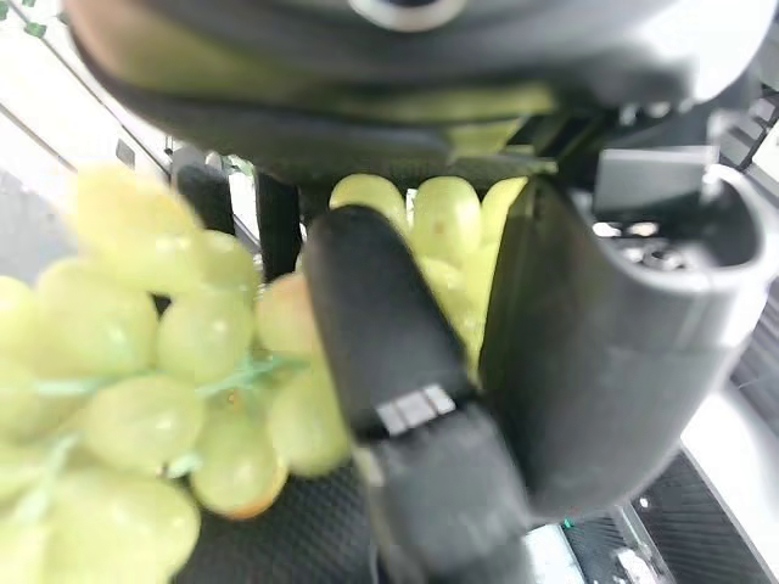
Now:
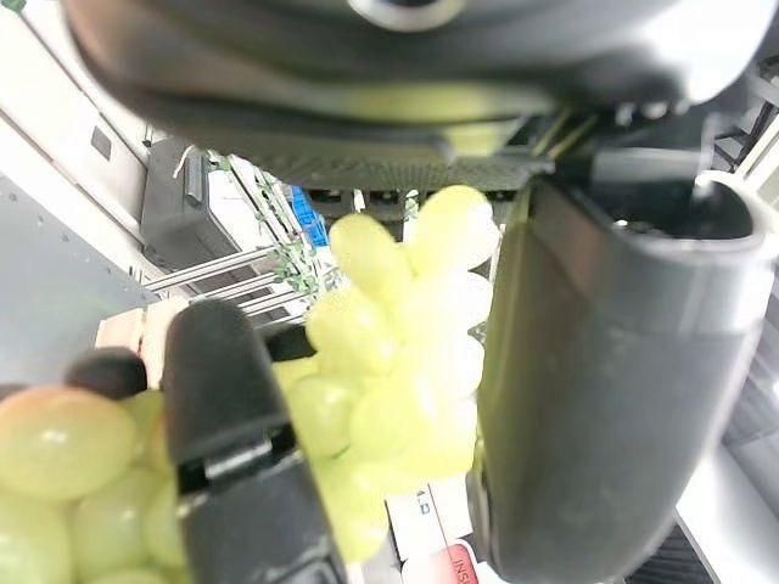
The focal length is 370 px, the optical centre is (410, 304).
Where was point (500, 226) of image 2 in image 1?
hidden
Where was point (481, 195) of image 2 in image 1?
hidden
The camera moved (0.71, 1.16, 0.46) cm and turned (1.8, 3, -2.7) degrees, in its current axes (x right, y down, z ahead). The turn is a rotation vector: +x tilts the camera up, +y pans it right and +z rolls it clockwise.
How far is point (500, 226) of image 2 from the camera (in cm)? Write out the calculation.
Match in image 1: hidden, so can't triangulate
Depth ~ 11.3 cm
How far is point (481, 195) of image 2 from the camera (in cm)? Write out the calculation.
Match in image 1: hidden, so can't triangulate
Depth ~ 10.7 cm
